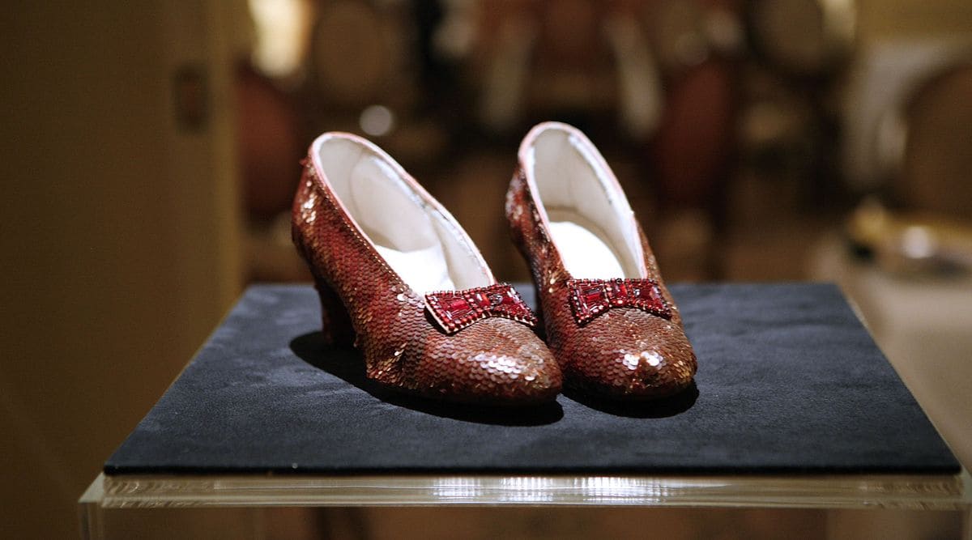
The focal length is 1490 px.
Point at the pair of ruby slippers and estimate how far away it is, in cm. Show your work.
Location: (462, 300)
Opposite edges: (292, 224), (684, 332)
Span in the image = √((684 − 292)² + (332 − 224)²) = 407 px
Real span ≈ 21.7 cm
Depth = focal length × real span ÷ span in the image = 1490 × 21.7 ÷ 407 = 79.4 cm
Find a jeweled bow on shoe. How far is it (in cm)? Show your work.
Location: (477, 306)
Opposite edges: (428, 307), (526, 305)
Span in the image = √((526 − 428)² + (307 − 305)²) = 98 px
Real span ≈ 5.0 cm
Depth = focal length × real span ÷ span in the image = 1490 × 5.0 ÷ 98 = 76.0 cm
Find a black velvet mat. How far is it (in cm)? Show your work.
Location: (718, 423)
Opposite edges: (140, 423), (910, 394)
Span in the image = √((910 − 140)² + (423 − 394)²) = 771 px
Real span ≈ 38.4 cm
Depth = focal length × real span ÷ span in the image = 1490 × 38.4 ÷ 771 = 74.2 cm
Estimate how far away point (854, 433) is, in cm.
71.7
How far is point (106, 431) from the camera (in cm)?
95.9
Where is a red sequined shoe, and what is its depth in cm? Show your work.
Location: (594, 272)
Opposite edges: (534, 128), (648, 398)
Span in the image = √((648 − 534)² + (398 − 128)²) = 293 px
Real span ≈ 15.9 cm
Depth = focal length × real span ÷ span in the image = 1490 × 15.9 ÷ 293 = 80.9 cm
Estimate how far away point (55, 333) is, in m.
0.883
